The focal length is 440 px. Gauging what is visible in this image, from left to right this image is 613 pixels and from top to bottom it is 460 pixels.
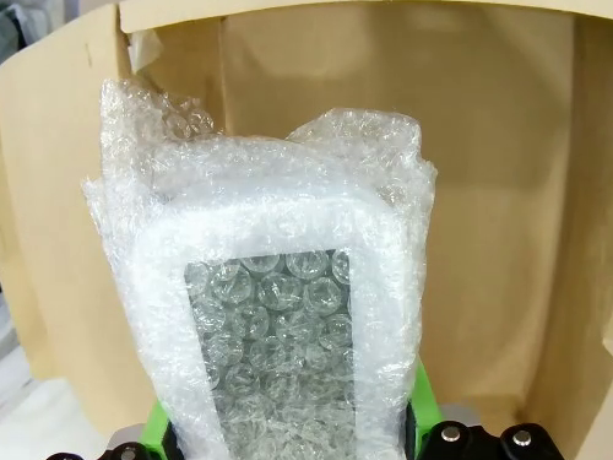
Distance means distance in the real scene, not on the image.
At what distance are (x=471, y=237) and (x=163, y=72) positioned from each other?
16.7 cm

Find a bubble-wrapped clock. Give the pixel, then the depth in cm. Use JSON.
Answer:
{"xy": [278, 356], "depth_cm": 10.6}

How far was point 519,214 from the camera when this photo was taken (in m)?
0.213

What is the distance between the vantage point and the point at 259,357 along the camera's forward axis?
0.106 metres

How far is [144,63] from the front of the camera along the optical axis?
146mm

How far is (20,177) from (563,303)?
0.310m

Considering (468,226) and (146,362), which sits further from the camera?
(468,226)

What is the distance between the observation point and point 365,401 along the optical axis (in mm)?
111

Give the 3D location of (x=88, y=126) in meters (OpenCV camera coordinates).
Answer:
(-0.086, -0.042, 0.159)

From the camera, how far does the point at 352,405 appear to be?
111mm

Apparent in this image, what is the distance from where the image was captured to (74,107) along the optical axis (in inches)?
6.41

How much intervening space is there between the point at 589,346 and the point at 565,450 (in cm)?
5.3

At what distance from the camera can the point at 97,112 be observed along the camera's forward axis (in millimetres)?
153

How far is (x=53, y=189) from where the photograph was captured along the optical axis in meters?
0.194

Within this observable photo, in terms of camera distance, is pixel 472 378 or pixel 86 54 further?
pixel 472 378

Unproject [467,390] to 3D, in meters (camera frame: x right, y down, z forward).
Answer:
(0.102, 0.099, 0.255)

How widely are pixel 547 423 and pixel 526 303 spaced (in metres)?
0.068

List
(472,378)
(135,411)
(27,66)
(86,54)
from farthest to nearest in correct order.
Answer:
(472,378)
(135,411)
(27,66)
(86,54)
